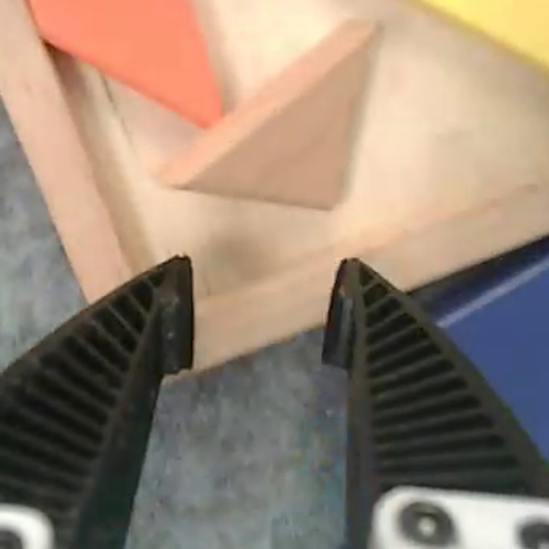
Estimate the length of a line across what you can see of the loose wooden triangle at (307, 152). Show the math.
Physical size ≈ 2.5 cm
Edge pixels: (259, 89), (341, 196)
Size in the image = √((341 − 259)² + (196 − 89)²) = 135 px
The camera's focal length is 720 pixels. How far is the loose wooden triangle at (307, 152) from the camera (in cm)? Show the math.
Depth = focal length × physical size / size in the image = 720 × 2.5 / 135 = 13.3 cm
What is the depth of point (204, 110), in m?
0.123
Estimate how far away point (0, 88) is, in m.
0.119
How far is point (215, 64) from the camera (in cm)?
12.9
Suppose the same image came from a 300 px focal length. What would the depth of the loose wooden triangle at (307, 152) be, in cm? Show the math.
Depth = focal length × physical size / size in the image = 300 × 2.5 / 135 = 5.6 cm
